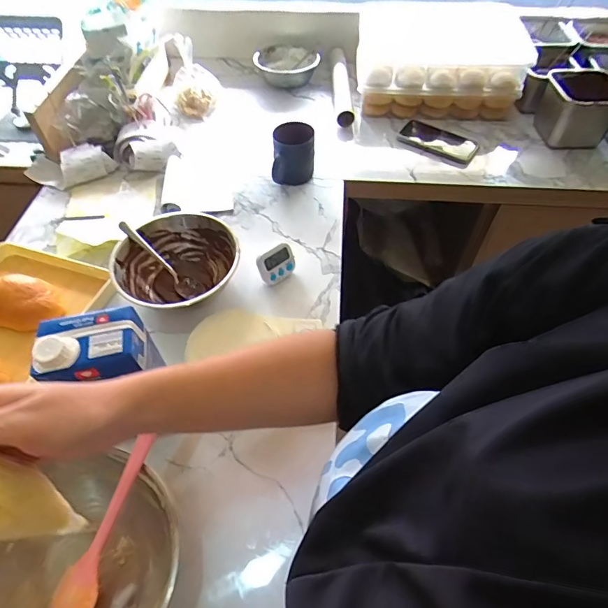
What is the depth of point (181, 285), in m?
0.643
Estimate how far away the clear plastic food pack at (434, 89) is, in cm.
91.8
